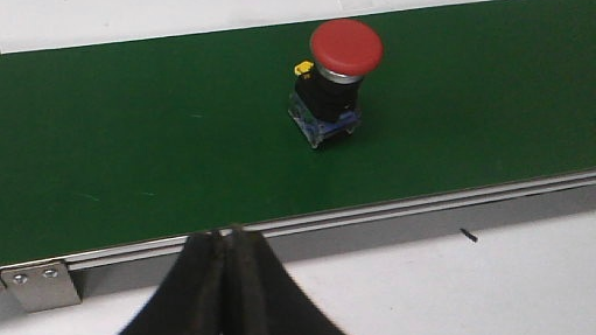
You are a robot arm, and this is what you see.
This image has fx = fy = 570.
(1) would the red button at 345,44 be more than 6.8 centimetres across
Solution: No.
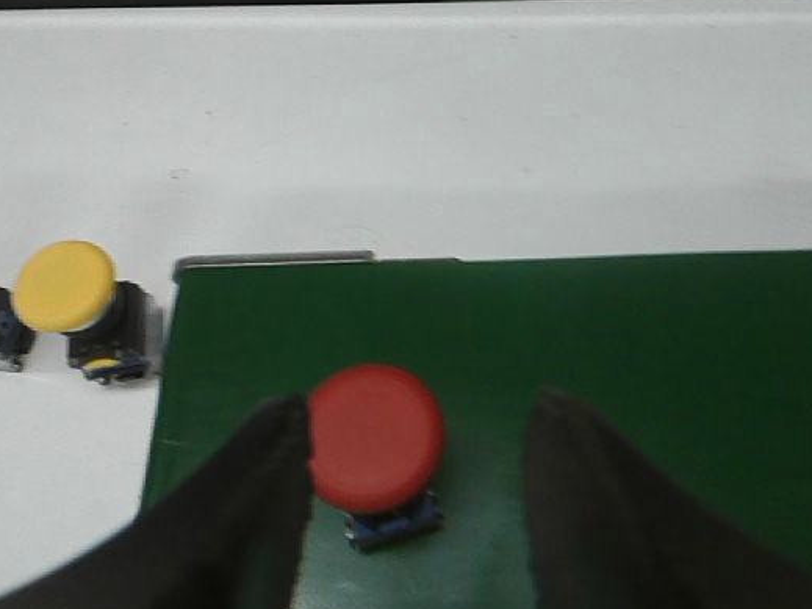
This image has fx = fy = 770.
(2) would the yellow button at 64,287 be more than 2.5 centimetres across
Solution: Yes.
